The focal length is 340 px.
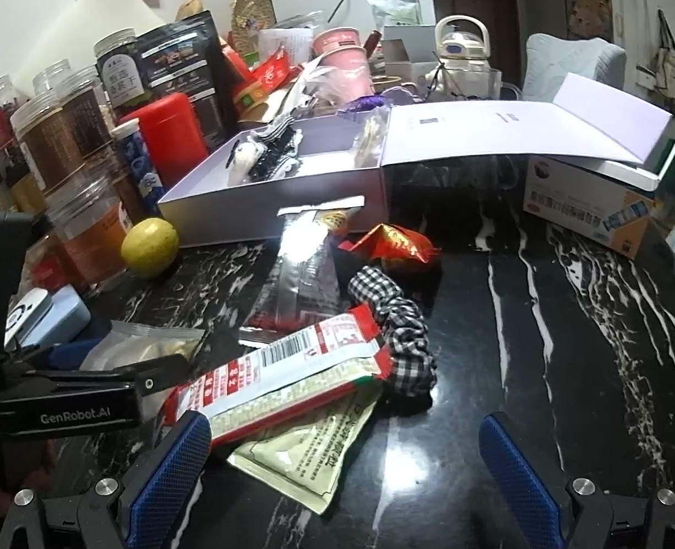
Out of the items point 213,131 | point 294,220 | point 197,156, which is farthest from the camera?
point 213,131

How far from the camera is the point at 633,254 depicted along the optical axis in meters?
0.204

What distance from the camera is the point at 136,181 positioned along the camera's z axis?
1.099 feet

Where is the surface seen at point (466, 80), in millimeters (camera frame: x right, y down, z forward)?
(170, -269, 385)

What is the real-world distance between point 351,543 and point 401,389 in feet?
0.246

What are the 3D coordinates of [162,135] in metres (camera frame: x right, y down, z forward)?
(-0.208, -0.172, 0.345)

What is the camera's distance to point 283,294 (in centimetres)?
19.8

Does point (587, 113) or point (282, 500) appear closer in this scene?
point (282, 500)

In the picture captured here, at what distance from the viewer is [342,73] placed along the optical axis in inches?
17.48

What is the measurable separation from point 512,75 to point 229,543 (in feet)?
13.627

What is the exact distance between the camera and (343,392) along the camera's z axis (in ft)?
0.480

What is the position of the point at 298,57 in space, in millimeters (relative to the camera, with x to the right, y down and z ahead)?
(-76, -426, 561)

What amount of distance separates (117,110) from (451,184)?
411 millimetres

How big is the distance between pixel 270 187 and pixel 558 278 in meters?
0.236

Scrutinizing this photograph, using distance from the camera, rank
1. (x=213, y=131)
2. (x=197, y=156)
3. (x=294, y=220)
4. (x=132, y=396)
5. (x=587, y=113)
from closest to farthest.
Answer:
1. (x=132, y=396)
2. (x=294, y=220)
3. (x=587, y=113)
4. (x=197, y=156)
5. (x=213, y=131)

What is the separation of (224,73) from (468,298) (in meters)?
0.469

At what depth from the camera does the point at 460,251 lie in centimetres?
24.9

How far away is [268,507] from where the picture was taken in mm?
128

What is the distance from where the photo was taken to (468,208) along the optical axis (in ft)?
0.971

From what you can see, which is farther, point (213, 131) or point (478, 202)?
point (213, 131)

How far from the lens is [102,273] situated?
29.6 cm

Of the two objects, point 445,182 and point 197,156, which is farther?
point 197,156

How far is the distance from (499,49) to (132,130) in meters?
3.906
